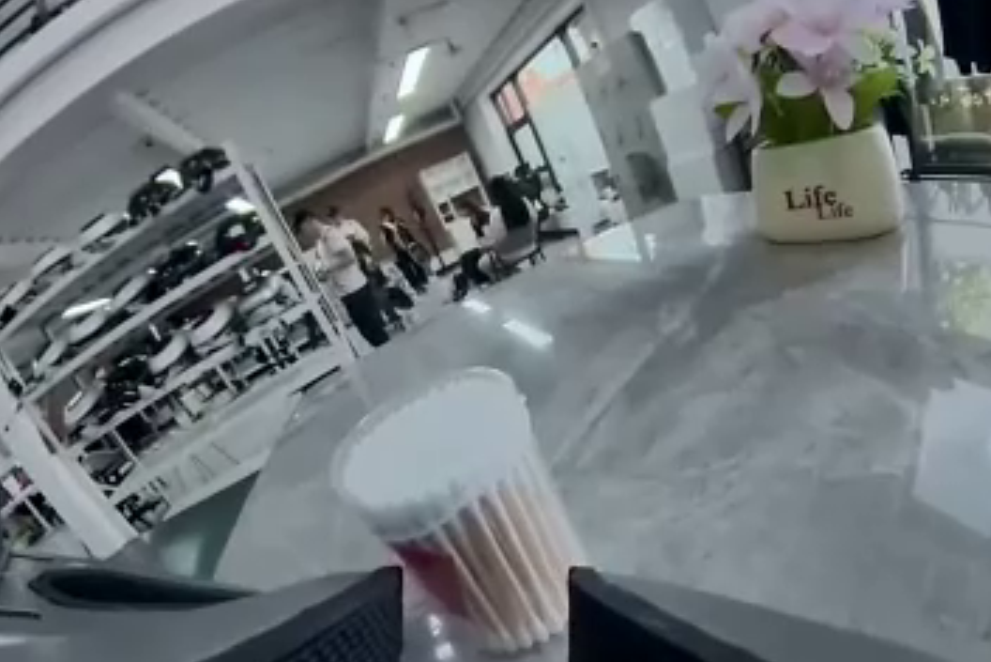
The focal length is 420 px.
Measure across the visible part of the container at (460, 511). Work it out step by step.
Physical size ≈ 4.5 cm
Edges: (409, 571), (541, 456)
Apparent size = √((541 − 409)² + (571 − 456)²) = 175 px
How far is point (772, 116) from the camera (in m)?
0.241
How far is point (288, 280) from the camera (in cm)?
237.6
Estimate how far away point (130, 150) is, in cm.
268.7
